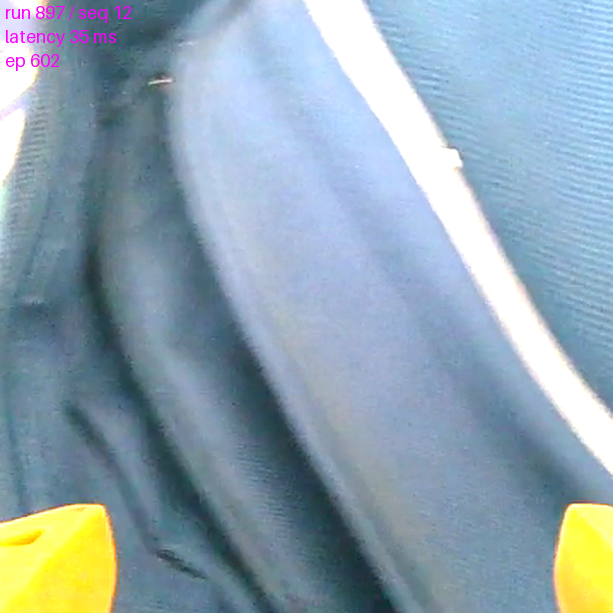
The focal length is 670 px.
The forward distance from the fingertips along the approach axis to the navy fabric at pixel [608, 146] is 8.7 cm.
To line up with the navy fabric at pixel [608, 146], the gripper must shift right.
